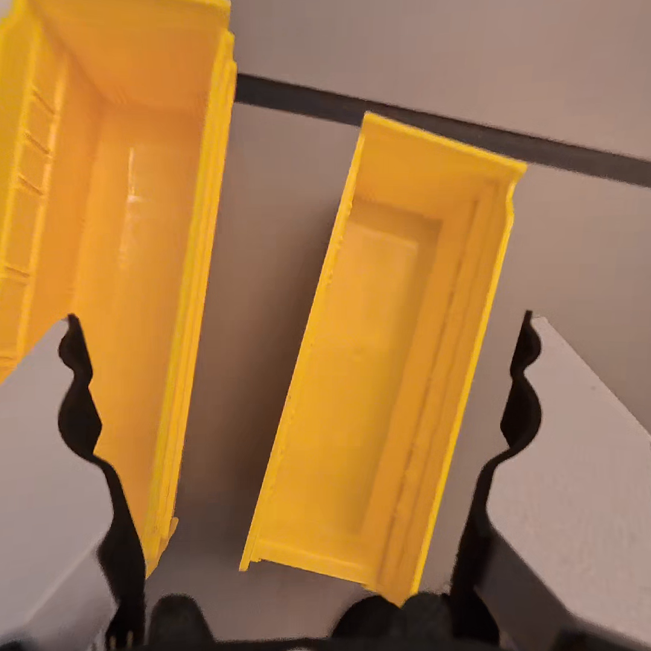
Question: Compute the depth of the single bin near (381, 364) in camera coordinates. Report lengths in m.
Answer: Estimated at 0.393 m.

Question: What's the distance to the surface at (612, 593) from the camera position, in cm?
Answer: 6.2 cm.

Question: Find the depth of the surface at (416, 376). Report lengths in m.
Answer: Looks like 0.368 m.

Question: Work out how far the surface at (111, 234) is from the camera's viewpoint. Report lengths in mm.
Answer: I'd estimate 326 mm.

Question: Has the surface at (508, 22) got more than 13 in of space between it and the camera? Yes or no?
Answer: Yes.

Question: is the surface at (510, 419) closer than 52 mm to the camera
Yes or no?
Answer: No.

